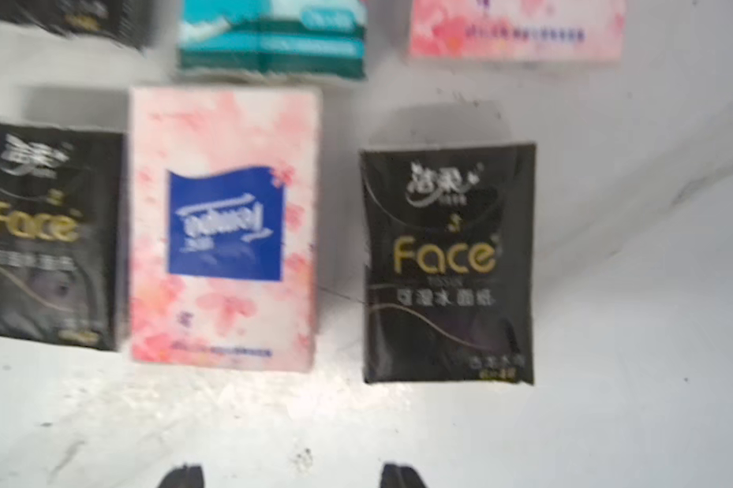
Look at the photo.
How wide should I open the fingers to get around the black pack at <446, 199>?
(A) 87 mm
(B) 43 mm
(B)
If I'm looking through this camera, how far away is the black pack at <446, 199>?
(A) 77 mm
(B) 141 mm
(B)
